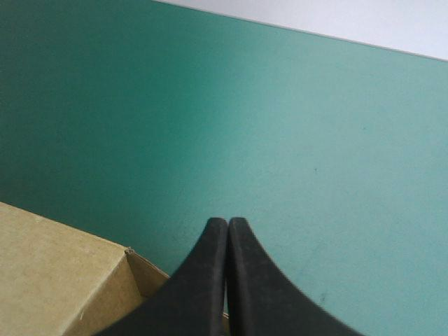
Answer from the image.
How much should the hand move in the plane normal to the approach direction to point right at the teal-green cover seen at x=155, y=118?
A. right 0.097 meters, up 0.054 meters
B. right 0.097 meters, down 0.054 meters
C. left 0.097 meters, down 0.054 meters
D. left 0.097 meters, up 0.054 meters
C.

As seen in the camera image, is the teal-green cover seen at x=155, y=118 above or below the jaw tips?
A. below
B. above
B.

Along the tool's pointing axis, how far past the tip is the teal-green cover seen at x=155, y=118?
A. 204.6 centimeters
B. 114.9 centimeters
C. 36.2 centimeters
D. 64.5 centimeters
C.

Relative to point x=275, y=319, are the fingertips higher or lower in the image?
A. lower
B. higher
B.

